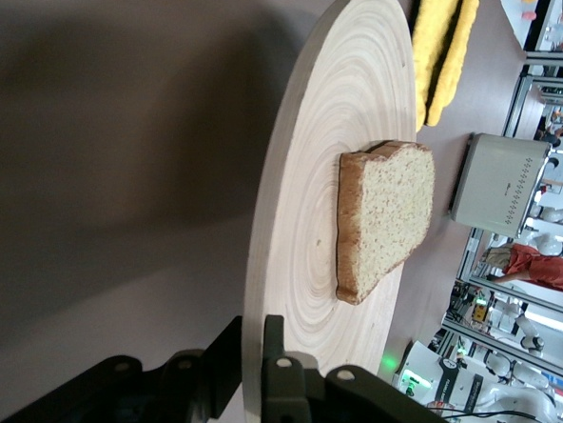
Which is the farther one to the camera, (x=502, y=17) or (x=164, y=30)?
(x=502, y=17)

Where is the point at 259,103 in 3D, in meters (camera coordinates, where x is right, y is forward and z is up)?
(-0.016, 0.256, 0.075)

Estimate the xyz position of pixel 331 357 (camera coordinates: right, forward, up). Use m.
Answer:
(0.037, 0.275, -0.109)

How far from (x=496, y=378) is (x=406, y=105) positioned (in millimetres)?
1080

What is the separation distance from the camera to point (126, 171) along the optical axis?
0.188 metres

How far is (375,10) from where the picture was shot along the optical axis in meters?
0.194

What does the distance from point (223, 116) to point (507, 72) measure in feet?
4.195

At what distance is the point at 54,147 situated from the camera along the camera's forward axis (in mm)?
156

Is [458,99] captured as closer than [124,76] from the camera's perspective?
No

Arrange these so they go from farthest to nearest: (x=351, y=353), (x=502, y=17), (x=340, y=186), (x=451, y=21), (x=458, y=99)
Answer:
(x=502, y=17)
(x=458, y=99)
(x=451, y=21)
(x=351, y=353)
(x=340, y=186)

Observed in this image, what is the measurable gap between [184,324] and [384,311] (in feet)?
0.642

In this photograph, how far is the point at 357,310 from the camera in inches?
12.16

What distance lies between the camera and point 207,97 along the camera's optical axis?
218mm

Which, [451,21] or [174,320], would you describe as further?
[451,21]

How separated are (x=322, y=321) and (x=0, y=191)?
7.78 inches

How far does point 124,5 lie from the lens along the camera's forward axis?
164 mm

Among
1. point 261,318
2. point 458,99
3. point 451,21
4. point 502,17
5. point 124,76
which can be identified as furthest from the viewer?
point 502,17

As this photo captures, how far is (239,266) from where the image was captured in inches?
11.47

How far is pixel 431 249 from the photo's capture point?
96.6 cm

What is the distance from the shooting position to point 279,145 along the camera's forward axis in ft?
0.419

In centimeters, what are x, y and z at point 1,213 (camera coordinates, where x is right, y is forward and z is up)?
(-11.4, 14.7, -0.1)

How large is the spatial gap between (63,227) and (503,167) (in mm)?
1013

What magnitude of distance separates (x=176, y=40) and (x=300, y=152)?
8.8cm
